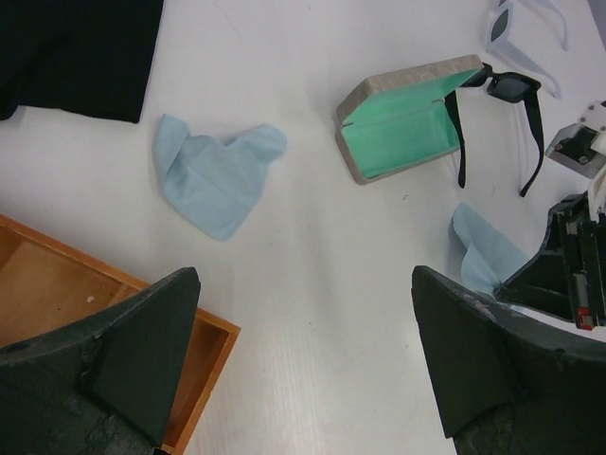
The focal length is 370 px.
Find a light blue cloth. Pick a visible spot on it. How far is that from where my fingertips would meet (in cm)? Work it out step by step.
Where the fingertips would meet: pixel (303, 274), depth ~ 14.9 cm
Light blue cloth: pixel (211, 177), depth ~ 32.8 cm
Forward = object depth - fingertip depth = 32.8 - 14.9 = 17.9 cm
Right of the fingertips ~ -8.4 cm
Down from the fingertips ~ -6.3 cm
Straight-line distance = sqrt(forward**2 + right**2 + down**2) = sqrt(17.9**2 + (-8.4)**2 + (-6.3)**2) = 20.8 cm
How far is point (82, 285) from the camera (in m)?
0.28
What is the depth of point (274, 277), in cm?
33.7
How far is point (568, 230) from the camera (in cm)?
28.4
